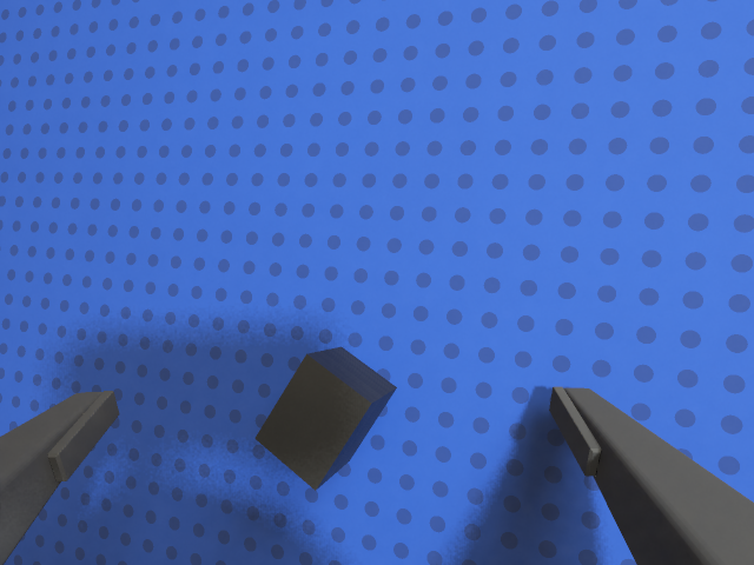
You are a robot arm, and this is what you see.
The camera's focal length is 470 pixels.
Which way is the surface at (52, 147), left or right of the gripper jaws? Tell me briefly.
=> Measured against the claw, the surface at (52, 147) lies left.
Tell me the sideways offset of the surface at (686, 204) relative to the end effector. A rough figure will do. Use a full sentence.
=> The side offset from the fingertips to the surface at (686, 204) works out to 8cm to the right.
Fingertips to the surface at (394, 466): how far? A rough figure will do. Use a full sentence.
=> Distance from the claw tips to the surface at (394, 466) is estimated at 3cm.
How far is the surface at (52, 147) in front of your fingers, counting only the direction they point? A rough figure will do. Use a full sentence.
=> The axial distance from the jaws to the surface at (52, 147) is 8cm.
